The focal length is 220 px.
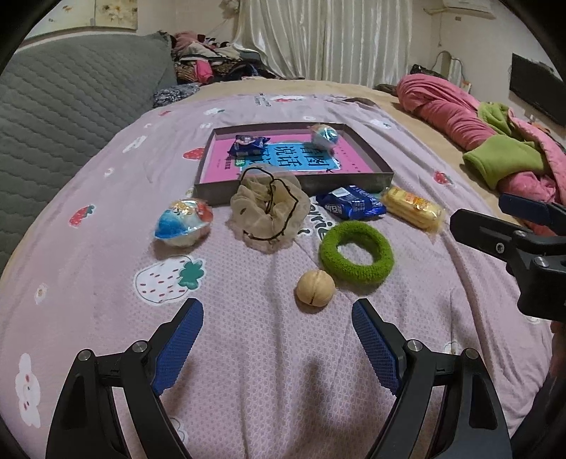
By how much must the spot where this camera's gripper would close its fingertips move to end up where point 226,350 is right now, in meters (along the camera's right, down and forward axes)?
(-0.042, 0.052, 0.025)

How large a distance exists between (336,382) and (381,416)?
4.8 centimetres

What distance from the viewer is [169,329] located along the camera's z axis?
0.083 meters

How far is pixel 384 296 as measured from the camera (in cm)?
18.5

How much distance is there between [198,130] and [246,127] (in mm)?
144

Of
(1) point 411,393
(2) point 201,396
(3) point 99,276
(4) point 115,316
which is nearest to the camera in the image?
(1) point 411,393

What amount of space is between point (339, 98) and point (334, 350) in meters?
0.906

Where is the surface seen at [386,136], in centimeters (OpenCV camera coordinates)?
(27.2, -26.6, 46.1)

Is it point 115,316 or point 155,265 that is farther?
point 155,265

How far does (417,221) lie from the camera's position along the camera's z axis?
250 millimetres

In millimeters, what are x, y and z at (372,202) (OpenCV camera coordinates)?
(117, -49, 255)

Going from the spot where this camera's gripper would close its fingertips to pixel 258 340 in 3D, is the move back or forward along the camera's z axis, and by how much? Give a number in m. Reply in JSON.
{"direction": "forward", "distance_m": 0.031}

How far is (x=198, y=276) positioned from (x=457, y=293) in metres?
0.283

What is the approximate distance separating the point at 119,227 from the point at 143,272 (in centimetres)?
10.6

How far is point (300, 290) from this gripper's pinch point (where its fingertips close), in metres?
0.053

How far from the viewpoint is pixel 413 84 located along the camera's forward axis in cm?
64.4

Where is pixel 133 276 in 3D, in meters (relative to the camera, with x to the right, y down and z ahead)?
(-0.159, 0.038, 0.198)

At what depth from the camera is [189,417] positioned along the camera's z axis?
11.4 cm

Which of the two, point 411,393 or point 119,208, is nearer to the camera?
point 411,393

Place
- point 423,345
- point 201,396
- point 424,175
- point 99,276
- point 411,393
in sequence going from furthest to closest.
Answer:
point 424,175
point 99,276
point 201,396
point 423,345
point 411,393

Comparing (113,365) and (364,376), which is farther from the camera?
(364,376)

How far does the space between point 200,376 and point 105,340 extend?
10.7 cm

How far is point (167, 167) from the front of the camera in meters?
0.365

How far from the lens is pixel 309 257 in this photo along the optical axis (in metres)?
0.224

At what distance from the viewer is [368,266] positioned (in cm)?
18.8

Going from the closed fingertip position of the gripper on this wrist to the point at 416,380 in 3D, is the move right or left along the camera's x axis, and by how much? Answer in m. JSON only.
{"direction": "right", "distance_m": 0.046}

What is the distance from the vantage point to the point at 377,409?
11.5 cm
